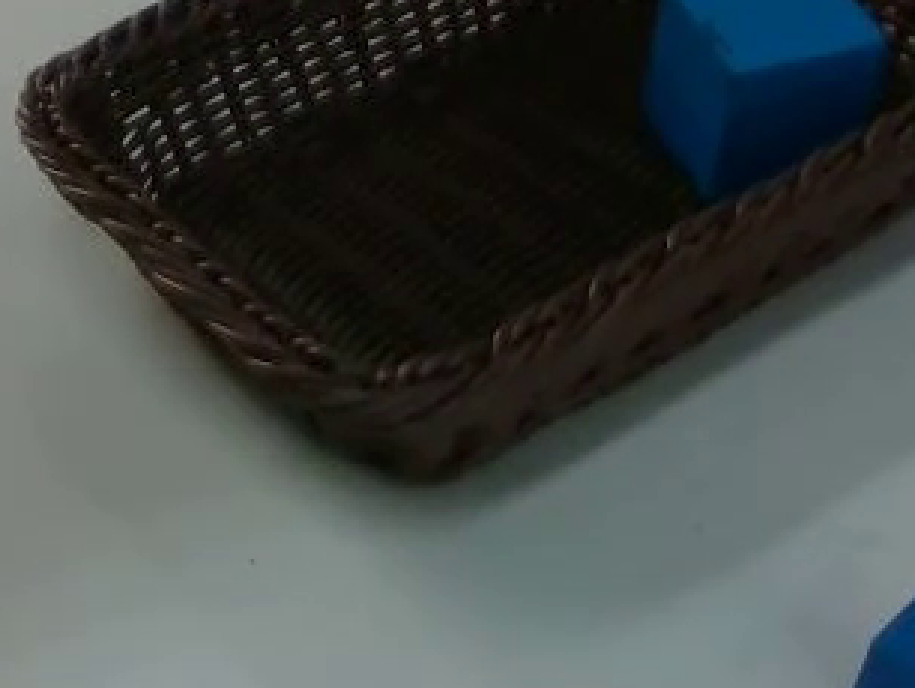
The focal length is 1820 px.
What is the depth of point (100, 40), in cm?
55.9
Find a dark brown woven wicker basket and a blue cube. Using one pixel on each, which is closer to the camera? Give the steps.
Dark brown woven wicker basket: at (372, 157), depth ≈ 59.7 cm
Blue cube: at (763, 58), depth ≈ 53.0 cm
Compare the depths: 53.0 < 59.7
Answer: blue cube
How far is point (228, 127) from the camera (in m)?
0.58
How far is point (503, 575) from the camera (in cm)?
49.2
